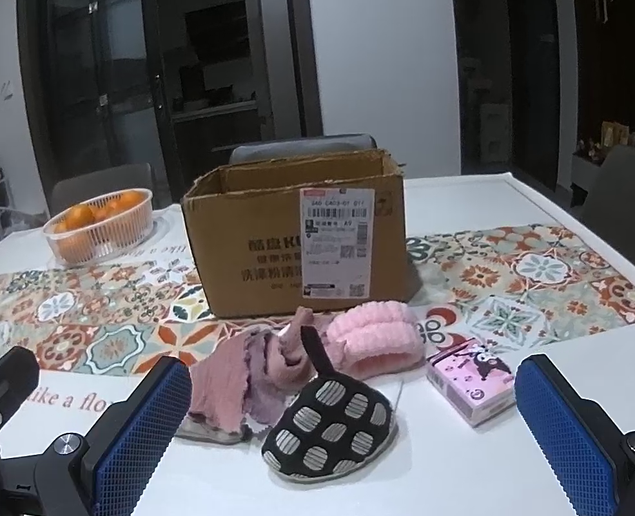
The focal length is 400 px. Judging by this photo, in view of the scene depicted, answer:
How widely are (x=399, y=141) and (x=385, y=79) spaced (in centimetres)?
27.2

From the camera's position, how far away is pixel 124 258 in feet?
2.243

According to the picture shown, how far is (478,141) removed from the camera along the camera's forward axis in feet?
11.211

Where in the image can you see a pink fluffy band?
[378,337]

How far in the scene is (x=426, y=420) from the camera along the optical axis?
0.297 m

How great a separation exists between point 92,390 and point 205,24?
12.461ft

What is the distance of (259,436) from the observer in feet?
1.003

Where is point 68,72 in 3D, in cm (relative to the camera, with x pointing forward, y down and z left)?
(163.2, -95.0, 134.6)

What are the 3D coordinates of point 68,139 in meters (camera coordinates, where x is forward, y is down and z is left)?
(1.801, -0.625, 1.378)

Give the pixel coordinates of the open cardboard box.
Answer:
(294, 243)

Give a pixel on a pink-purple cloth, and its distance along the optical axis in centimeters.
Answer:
(224, 388), 32.1 centimeters

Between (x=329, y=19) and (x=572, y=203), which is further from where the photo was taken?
(x=572, y=203)

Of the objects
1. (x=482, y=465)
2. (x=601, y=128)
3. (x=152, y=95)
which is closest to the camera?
(x=482, y=465)

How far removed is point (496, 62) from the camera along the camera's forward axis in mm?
3174

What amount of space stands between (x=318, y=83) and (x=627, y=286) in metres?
1.424

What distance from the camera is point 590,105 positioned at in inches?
81.85

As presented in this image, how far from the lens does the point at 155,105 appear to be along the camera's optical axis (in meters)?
1.676

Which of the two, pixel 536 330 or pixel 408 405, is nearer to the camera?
pixel 408 405

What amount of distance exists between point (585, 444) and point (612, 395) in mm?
297

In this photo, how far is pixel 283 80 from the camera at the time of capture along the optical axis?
1.660 m

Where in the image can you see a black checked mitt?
(331, 426)

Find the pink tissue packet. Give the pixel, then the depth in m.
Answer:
[468,382], 0.288 m
